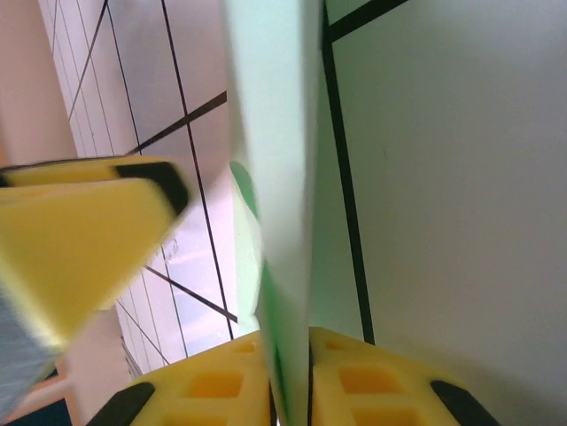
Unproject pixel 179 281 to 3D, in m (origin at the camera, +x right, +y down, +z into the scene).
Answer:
(-0.072, 0.045, 0.243)

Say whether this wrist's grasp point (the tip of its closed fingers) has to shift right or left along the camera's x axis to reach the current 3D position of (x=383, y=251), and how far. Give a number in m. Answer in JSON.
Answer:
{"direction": "right", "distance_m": 0.023}

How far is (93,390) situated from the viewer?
63.9cm

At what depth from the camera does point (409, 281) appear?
0.269ft

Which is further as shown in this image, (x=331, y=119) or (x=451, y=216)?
(x=331, y=119)

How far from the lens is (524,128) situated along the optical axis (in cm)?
5.6

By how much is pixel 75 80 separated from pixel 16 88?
23.4cm

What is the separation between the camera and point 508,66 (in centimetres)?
5.6

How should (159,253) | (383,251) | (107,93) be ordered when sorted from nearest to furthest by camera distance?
(383,251)
(159,253)
(107,93)

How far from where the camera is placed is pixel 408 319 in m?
0.085

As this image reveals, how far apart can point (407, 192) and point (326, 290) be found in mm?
45

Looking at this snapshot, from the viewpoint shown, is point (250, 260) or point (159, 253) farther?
point (159, 253)

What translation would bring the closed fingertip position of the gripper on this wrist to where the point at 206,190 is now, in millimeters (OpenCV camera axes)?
(-39, -47, 75)

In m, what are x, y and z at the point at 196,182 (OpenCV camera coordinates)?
(-0.044, -0.017, 0.176)

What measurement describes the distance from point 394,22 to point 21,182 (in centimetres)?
11.9

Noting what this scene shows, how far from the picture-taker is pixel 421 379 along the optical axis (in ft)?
0.208

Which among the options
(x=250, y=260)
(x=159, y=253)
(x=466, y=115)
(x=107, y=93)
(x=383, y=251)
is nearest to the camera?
(x=466, y=115)

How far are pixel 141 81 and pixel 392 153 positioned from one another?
0.187 m

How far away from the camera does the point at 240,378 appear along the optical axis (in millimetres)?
68

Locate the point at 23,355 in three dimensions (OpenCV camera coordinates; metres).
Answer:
(-0.056, 0.030, 0.075)

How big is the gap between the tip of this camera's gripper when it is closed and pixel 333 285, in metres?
0.023

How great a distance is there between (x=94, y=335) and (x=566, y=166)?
0.733 meters

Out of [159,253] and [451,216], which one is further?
[159,253]

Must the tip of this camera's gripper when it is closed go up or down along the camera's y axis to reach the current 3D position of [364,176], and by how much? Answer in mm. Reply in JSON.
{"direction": "up", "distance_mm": 44}

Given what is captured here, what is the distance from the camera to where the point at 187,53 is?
152mm

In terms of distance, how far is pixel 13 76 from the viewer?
55.8cm
